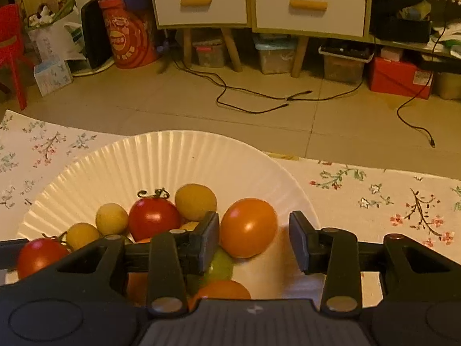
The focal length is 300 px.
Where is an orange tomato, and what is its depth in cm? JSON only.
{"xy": [250, 222], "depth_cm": 15.7}
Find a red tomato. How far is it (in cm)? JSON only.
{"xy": [40, 253], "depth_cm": 12.9}
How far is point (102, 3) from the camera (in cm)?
104.9
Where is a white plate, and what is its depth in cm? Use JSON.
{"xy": [168, 159], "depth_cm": 22.5}
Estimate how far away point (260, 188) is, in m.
0.198
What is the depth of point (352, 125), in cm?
83.1
